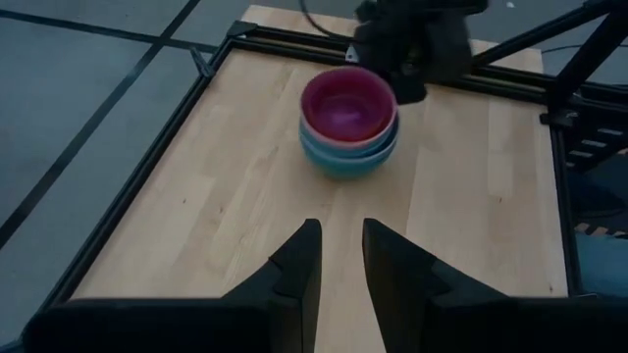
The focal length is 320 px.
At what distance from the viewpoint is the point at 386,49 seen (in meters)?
0.457

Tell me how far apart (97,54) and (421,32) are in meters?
2.143

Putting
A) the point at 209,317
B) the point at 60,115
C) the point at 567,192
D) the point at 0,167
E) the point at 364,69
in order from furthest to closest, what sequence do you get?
the point at 60,115
the point at 0,167
the point at 567,192
the point at 364,69
the point at 209,317

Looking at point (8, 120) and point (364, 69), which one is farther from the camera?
point (8, 120)

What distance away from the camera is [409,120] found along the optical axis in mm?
650

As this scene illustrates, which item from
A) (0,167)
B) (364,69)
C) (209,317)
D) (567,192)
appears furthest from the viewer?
(0,167)

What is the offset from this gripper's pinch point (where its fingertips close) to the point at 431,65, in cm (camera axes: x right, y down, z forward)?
(14.2, -17.0, 30.9)

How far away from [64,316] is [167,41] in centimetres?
228.0

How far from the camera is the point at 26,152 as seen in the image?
1.526m

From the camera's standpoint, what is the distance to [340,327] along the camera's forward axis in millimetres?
454

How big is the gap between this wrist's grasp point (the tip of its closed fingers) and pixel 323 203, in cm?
44.7

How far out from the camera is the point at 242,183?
1.895ft

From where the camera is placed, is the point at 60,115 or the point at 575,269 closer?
the point at 575,269

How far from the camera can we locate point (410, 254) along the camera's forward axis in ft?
0.260

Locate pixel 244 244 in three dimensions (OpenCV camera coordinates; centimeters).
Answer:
(-11.7, 10.6, 51.8)

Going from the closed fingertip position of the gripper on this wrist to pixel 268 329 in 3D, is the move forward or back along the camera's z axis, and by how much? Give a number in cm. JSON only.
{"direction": "back", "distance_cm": 7.4}

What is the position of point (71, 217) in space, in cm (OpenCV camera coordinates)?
(-105.1, 16.1, 134.6)

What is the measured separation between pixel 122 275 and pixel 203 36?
1.840 metres

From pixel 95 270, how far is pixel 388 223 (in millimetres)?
477

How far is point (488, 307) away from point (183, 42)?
2.243m

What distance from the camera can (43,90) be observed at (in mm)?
1735

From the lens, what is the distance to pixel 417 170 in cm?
58.8

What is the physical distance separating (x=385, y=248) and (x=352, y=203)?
1.559 feet

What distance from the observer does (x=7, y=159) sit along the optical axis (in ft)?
4.928

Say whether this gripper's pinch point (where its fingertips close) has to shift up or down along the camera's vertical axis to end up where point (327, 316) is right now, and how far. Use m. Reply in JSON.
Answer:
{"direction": "down", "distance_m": 0.180}

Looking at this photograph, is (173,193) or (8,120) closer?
(173,193)

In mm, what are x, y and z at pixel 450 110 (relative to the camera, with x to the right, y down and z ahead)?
(281, -145, 662)
